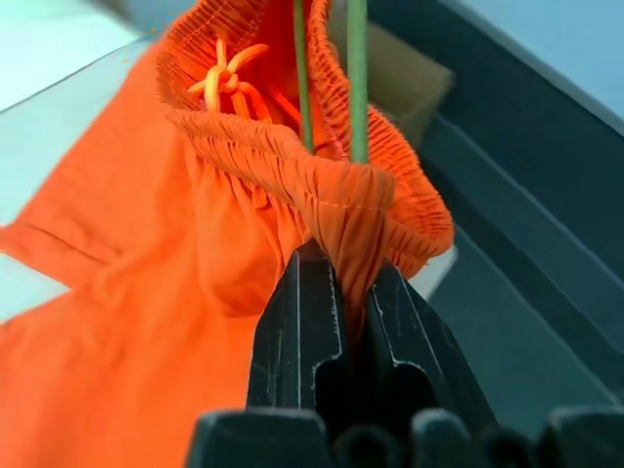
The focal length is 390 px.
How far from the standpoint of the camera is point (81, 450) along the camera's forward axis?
21.2 centimetres

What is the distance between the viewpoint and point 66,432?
21.4 cm

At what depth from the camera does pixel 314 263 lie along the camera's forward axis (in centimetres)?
7.3

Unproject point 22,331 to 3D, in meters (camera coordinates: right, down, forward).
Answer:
(-0.194, 0.067, 0.259)

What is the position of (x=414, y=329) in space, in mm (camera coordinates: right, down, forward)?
(18, 16, 64)

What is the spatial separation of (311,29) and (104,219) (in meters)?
0.219

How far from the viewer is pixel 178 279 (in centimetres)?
25.6

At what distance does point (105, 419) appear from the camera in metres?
0.220

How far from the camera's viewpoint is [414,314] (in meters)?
0.066

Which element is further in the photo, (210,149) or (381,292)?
(210,149)

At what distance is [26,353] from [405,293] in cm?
26.4

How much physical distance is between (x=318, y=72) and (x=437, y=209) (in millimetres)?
67

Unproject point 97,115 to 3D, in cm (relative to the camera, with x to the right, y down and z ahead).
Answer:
(-20.5, -11.6, 37.4)

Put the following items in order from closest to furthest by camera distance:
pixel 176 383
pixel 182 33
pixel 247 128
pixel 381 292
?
pixel 381 292, pixel 247 128, pixel 182 33, pixel 176 383

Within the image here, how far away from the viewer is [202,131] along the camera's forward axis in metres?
0.124

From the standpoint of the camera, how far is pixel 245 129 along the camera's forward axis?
0.105 m

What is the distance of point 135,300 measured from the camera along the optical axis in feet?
0.823

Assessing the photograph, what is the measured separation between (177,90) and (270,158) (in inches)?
3.40

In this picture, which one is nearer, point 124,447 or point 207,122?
point 207,122

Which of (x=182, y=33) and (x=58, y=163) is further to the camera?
(x=58, y=163)

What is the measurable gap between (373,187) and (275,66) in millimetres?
124

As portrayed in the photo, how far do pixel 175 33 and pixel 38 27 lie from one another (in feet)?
1.435

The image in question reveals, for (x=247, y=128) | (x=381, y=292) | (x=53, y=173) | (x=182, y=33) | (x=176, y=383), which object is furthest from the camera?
(x=53, y=173)
